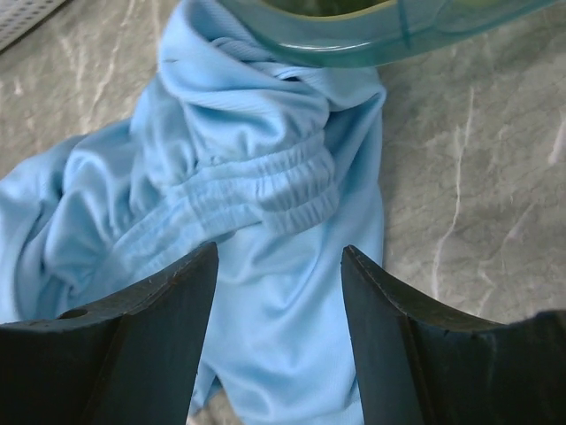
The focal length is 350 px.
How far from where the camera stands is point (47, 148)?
365mm

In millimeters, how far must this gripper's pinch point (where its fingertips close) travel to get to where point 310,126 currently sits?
58

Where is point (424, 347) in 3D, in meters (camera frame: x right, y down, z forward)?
(0.022, 0.022, 0.056)

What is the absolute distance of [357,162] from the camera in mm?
201

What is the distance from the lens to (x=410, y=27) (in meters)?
0.128

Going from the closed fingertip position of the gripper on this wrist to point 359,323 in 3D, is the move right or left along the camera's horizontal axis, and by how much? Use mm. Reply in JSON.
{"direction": "right", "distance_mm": 27}

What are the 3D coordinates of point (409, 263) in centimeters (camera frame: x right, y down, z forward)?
(7.5, 3.3, 21.5)

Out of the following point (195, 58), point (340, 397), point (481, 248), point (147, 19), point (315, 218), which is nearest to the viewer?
point (195, 58)

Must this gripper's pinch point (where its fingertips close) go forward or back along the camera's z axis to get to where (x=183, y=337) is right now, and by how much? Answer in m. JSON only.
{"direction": "back", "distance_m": 0.046}

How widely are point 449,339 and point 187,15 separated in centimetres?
15.6

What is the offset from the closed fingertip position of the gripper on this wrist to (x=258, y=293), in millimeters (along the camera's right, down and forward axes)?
(-17, 39, 93)

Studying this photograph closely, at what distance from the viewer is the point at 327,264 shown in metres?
0.212

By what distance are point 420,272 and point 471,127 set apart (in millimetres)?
90

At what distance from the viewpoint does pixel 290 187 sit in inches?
6.45

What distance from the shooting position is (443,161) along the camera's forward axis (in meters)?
0.203

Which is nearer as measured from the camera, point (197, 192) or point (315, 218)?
point (315, 218)

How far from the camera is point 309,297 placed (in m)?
0.218

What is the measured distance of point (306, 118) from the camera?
0.153 meters

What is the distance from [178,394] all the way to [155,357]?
0.024 m

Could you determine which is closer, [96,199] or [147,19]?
[96,199]

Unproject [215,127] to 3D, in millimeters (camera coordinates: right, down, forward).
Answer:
(-34, -39, 160)

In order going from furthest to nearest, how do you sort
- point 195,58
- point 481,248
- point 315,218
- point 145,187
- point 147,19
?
1. point 147,19
2. point 145,187
3. point 481,248
4. point 315,218
5. point 195,58

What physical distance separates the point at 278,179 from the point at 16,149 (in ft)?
1.262

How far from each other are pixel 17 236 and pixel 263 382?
203 millimetres

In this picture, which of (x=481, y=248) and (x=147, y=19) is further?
(x=147, y=19)

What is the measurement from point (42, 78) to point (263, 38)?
1.081 ft

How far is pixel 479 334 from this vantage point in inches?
1.59
